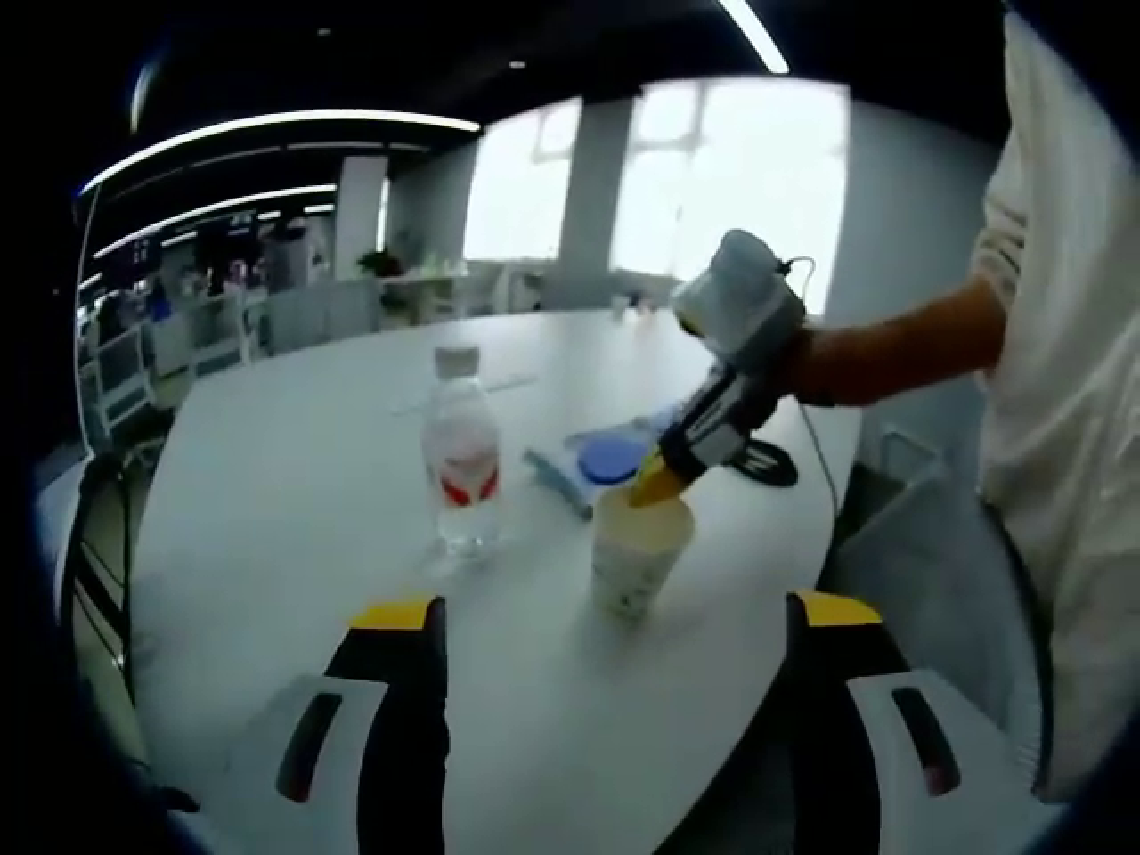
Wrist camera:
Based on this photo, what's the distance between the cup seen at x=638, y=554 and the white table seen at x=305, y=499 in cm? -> 35.9cm
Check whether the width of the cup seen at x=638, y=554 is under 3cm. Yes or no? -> No
